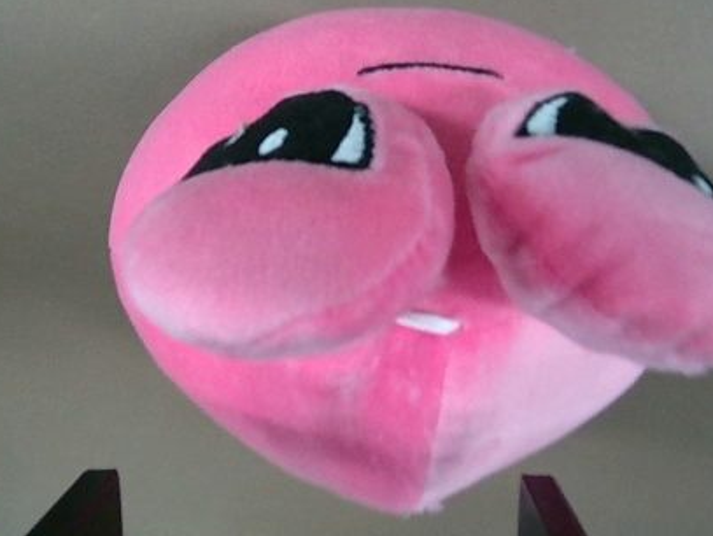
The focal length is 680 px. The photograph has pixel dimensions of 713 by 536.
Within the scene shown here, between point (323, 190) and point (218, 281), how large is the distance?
0.022 m

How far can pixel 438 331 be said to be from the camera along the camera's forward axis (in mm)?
150

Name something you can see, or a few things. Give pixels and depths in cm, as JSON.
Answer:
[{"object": "toy", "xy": [403, 382], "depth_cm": 16.1}]

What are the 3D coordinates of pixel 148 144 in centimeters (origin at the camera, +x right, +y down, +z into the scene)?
(-6.1, -3.6, 19.7)

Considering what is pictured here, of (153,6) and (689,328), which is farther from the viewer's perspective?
(153,6)

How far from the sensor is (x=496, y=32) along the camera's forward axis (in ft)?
0.590

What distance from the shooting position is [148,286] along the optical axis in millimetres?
107

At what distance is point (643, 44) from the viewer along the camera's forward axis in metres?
0.258

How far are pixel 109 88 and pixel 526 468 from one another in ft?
0.836

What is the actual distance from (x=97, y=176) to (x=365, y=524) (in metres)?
0.212

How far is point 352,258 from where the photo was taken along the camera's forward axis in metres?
0.105

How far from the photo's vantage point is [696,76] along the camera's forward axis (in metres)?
0.261

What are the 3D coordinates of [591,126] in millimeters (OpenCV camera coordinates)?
(41, -25, 118)

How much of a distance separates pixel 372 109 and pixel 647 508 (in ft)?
0.975

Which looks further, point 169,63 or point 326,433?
point 169,63

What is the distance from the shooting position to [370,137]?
114 millimetres

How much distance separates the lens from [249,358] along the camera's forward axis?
0.106 m

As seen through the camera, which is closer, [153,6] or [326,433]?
[326,433]
